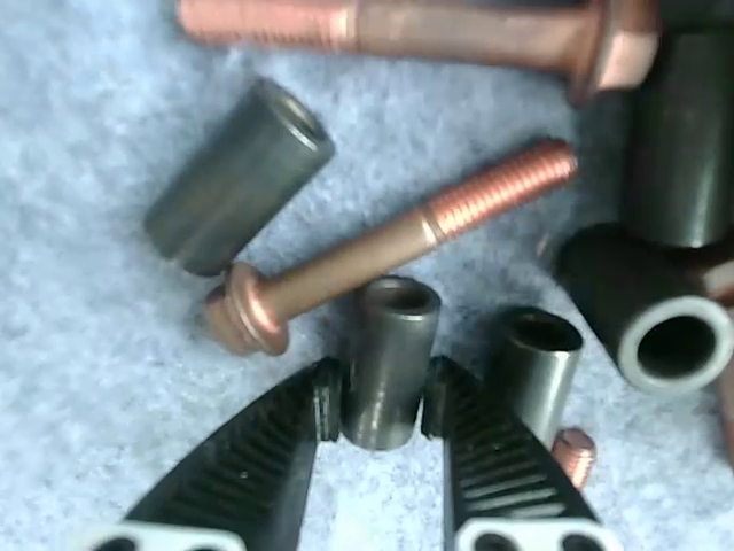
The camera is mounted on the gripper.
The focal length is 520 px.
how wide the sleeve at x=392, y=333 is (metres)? 0.015 metres.
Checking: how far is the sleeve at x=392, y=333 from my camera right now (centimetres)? 9.6 centimetres.
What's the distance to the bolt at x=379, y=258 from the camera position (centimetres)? 9.7 centimetres.
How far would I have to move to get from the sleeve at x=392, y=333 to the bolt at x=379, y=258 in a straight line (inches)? 0.6 inches.
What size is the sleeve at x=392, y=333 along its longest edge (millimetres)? 38 millimetres.
